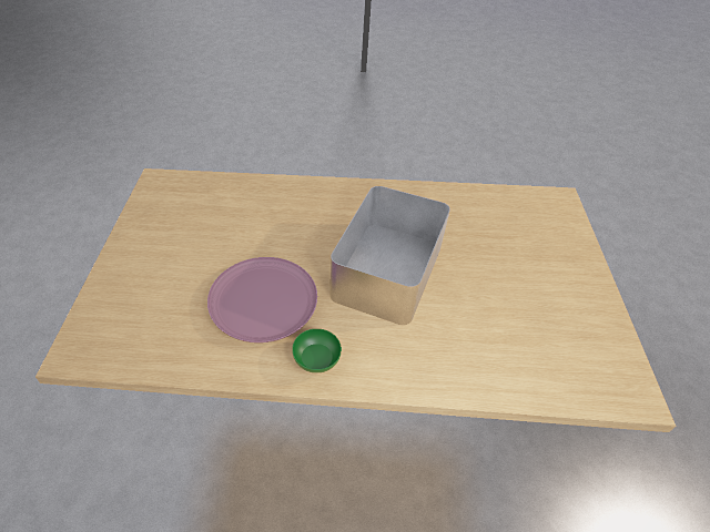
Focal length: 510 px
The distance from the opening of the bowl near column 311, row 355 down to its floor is 3.0 cm.
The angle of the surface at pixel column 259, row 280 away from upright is 90°.
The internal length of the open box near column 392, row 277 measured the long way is 27.8 cm.
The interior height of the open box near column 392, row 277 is 12.6 cm.
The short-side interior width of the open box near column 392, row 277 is 18.9 cm.
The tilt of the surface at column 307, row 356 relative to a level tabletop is 2°.
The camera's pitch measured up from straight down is 43°.
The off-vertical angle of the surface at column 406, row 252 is 90°.
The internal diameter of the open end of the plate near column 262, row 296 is 24.1 cm.
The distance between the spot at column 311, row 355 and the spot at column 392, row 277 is 28.8 cm.
